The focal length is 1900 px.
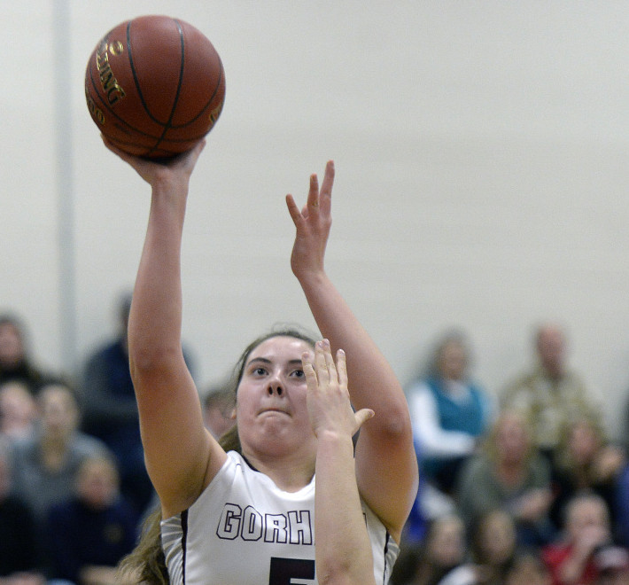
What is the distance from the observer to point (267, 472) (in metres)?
5.14

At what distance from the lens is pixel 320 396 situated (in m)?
4.37

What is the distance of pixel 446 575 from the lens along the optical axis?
1100 cm

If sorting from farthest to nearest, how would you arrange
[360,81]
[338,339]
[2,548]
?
1. [360,81]
2. [2,548]
3. [338,339]

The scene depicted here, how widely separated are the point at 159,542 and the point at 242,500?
15.1 inches

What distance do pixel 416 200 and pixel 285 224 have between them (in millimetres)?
1393

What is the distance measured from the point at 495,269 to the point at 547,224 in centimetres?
69

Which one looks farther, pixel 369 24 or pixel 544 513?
pixel 369 24

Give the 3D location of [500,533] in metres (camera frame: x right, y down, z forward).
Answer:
(1.13, 1.46, 11.47)

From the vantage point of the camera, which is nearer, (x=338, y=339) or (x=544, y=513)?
(x=338, y=339)

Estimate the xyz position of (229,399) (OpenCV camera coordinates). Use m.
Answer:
(-0.26, 0.33, 5.83)

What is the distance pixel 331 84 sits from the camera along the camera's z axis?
15.8 meters

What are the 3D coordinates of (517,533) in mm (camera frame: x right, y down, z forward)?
(1310, 1550, 12219)

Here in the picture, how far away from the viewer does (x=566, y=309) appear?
1672 centimetres

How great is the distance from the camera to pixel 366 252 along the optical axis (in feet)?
51.9

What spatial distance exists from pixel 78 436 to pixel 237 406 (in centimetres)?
674

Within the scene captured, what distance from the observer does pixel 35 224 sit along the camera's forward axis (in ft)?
46.4

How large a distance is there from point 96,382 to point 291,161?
10.9 ft

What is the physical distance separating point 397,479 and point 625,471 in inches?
334

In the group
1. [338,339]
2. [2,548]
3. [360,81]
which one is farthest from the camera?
[360,81]

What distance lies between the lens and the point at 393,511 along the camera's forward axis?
501cm

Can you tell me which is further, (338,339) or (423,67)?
(423,67)

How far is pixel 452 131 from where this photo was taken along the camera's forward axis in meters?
16.4
